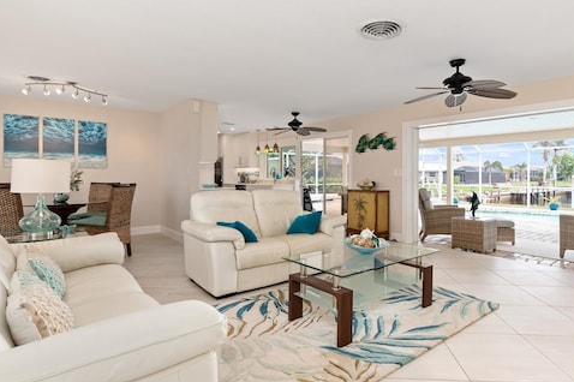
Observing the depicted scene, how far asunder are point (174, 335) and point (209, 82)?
3.87 m

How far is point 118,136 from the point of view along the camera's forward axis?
6.65m

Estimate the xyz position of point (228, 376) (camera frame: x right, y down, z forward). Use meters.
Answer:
(-0.32, 1.05, 2.07)

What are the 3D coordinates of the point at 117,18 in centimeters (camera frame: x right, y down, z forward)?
(-129, -133, 278)

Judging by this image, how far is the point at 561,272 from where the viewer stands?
3902mm

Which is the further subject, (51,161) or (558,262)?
(558,262)

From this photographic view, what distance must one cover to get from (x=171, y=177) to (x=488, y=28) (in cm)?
562

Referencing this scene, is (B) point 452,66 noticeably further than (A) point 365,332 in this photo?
Yes

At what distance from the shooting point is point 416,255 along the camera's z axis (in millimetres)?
3010

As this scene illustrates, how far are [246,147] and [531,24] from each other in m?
8.43

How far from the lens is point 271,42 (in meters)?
3.15

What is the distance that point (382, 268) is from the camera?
297 centimetres

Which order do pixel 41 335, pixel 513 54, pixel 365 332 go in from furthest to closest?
pixel 513 54 > pixel 365 332 > pixel 41 335

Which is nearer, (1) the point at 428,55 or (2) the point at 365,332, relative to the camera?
(2) the point at 365,332

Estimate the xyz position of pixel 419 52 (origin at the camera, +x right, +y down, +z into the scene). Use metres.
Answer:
(1.30, -1.35, 3.22)

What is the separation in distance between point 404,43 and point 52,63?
3.71 m

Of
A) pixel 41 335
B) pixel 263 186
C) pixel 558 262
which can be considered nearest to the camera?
pixel 41 335

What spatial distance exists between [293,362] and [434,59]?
3.08 m

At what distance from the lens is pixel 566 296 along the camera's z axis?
314 centimetres

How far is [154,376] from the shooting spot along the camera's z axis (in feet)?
4.20

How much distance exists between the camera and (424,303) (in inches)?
116

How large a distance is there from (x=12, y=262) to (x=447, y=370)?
101 inches

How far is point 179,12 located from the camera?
2.63m
